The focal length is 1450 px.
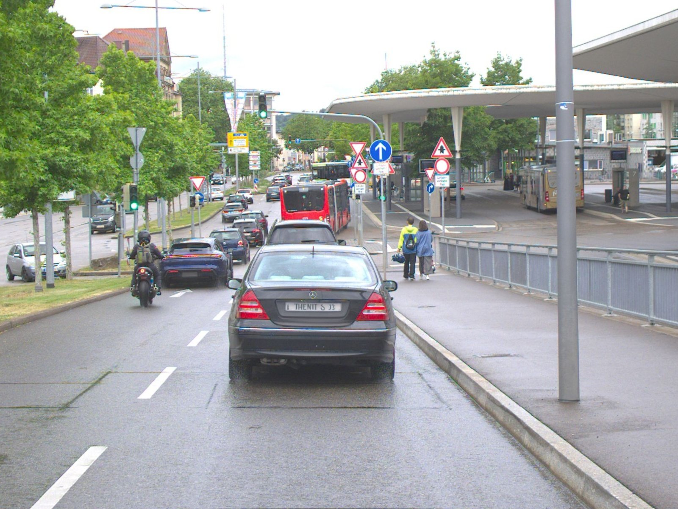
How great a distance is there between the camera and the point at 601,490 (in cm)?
784

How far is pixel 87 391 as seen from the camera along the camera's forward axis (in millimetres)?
14087

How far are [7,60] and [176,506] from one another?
19.7m

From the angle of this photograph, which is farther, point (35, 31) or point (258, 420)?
point (35, 31)

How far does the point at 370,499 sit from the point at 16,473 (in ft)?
8.09

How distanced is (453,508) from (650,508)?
122cm

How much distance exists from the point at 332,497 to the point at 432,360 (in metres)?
9.03

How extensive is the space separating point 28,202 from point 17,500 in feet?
95.0

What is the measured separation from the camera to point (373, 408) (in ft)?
42.7

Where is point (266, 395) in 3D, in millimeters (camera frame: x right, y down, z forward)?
(-675, 1300, 13450)

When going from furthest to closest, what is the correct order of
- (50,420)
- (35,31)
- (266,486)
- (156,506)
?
(35,31) → (50,420) → (266,486) → (156,506)

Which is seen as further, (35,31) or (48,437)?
(35,31)

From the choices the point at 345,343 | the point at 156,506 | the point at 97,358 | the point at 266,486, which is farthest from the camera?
the point at 97,358

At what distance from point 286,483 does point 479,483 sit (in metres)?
1.18

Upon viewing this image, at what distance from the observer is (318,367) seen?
13.8 metres

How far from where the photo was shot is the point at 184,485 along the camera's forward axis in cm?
878

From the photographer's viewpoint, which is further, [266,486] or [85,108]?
[85,108]

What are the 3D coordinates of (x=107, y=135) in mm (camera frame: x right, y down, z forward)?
(-6974, -3575, 43720)

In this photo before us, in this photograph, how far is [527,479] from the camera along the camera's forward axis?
9.16 m

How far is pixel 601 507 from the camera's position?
7.88m

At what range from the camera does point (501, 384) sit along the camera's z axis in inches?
518

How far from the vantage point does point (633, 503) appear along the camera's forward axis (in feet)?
24.4

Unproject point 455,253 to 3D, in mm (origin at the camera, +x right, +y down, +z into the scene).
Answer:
(3645, -37, 45357)
